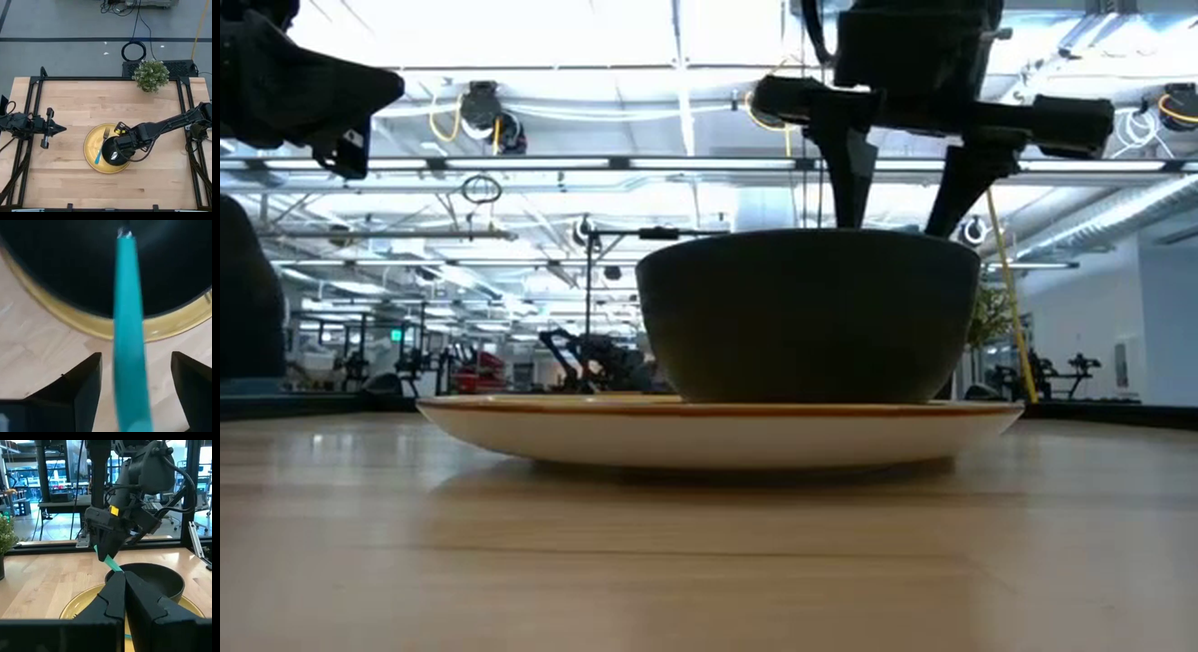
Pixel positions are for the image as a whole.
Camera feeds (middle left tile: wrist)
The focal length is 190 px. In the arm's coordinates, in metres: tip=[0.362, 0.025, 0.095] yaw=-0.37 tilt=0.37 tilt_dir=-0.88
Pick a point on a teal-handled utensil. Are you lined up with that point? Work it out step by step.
Teal-handled utensil: pixel (129, 308)
Where the gripper would land: (136, 359)
Gap right in the picture ~ 0.000 m
Gap up in the picture ~ 0.027 m
Picture right, in the arm's axes = (cos(yaw), sin(yaw)) = (cos(-0.37), sin(-0.37)) = (0.932, -0.362)
Picture up, in the arm's axes = (-sin(yaw), cos(yaw)) = (0.362, 0.932)
Move = gap right * picture right + gap up * picture up = 0.000 * (0.932, -0.362) + 0.027 * (0.362, 0.932) = (0.010, 0.025) m
New position = tip + move = (0.362, 0.025) + (0.010, 0.025) = (0.372, 0.050) m
Distance to move = sqrt(0.010**2 + 0.025**2) = 0.027 m
Lined up (within 0.02 m)? 0.027 >= 0.02, so no
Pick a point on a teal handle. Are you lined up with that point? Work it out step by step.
Teal handle: pixel (131, 373)
Where the gripper would land: (136, 359)
Gap right in the picture ~ -0.007 m
Gap up in the picture ~ 0.001 m
Picture right, in the arm's axes = (cos(yaw), sin(yaw)) = (cos(-0.37), sin(-0.37)) = (0.932, -0.362)
Picture up, in the arm's axes = (-sin(yaw), cos(yaw)) = (0.362, 0.932)
Move = gap right * picture right + gap up * picture up = -0.007 * (0.932, -0.362) + 0.001 * (0.362, 0.932) = (-0.006, 0.003) m
New position = tip + move = (0.362, 0.025) + (-0.006, 0.003) = (0.356, 0.028) m
Distance to move = sqrt((-0.006)**2 + 0.003**2) = 0.007 m
Lined up (within 0.02 m)? 0.007 < 0.02, so yes
